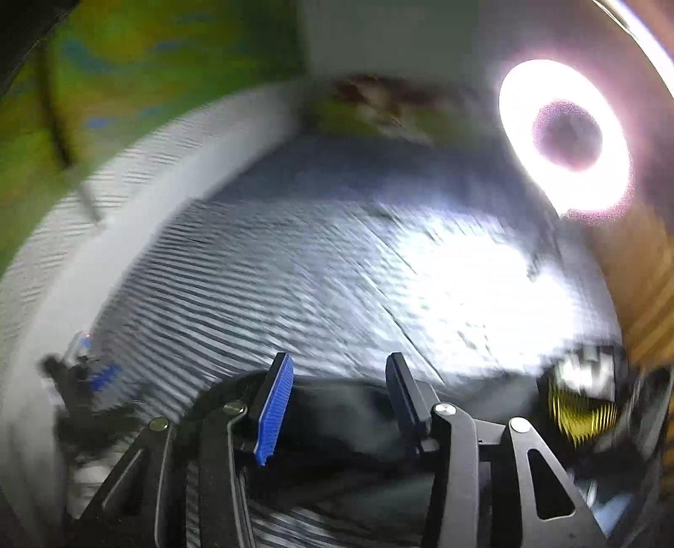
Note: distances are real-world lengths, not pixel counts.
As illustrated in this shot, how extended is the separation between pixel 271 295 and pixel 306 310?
0.085m

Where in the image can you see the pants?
(346, 426)

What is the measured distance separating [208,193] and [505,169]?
3.795ft

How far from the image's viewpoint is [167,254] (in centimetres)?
65.5

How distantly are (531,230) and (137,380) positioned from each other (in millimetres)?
1018

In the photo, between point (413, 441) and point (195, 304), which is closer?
point (413, 441)

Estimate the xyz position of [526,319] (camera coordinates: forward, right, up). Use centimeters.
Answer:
(39.7, 35.8, -5.3)

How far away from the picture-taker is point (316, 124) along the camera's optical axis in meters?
1.214

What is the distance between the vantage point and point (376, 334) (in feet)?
1.410

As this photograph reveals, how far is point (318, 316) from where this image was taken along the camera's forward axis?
1.530 ft

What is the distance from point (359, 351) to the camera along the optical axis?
413 mm

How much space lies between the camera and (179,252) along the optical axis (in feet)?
2.130

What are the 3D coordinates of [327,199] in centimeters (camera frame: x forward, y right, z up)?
(71.2, -2.8, 26.4)

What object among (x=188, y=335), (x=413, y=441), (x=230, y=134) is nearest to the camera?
(x=413, y=441)

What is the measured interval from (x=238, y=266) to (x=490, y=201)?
715 millimetres

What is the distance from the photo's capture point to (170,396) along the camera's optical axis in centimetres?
38.2

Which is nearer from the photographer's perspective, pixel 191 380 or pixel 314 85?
pixel 191 380

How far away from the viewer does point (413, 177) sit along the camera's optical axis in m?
0.757
